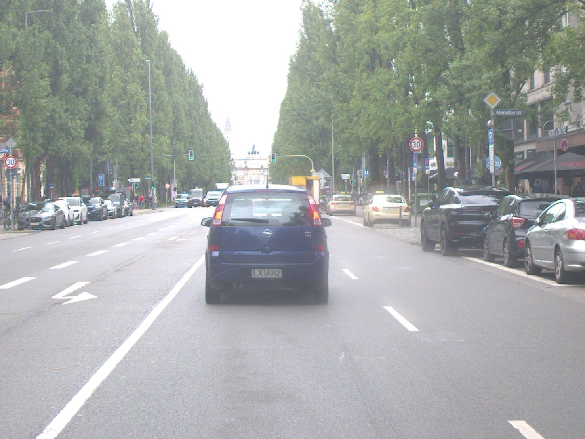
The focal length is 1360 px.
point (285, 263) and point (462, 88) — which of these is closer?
point (285, 263)

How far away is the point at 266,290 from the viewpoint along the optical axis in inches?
717

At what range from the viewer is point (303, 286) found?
58.7 feet

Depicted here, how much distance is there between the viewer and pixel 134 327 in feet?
49.1

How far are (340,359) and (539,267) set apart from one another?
1309cm

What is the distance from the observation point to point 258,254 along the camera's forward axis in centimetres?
1741

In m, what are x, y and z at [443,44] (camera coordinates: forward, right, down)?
(57.96, 6.44, -7.40)

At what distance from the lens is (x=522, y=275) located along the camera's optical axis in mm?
24677

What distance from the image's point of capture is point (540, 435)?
338 inches

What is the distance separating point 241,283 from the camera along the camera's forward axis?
1749 centimetres

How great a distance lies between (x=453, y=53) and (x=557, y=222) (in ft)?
128

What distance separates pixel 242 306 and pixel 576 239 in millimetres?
6692

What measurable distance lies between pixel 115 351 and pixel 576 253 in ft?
35.8

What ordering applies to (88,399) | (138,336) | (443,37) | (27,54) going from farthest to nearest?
(27,54) > (443,37) > (138,336) > (88,399)

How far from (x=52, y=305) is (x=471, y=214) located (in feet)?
50.4

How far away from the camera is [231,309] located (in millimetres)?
17561

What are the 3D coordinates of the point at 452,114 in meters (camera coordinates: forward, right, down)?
(62.82, 7.39, -4.80)

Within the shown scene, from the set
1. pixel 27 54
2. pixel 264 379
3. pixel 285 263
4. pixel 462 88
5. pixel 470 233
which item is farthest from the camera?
pixel 27 54

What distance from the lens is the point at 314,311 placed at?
17367 mm

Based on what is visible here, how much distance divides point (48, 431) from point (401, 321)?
8.04 meters

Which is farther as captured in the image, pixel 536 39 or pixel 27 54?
pixel 27 54

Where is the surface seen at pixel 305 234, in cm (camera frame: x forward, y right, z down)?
(1747, 17, 19)
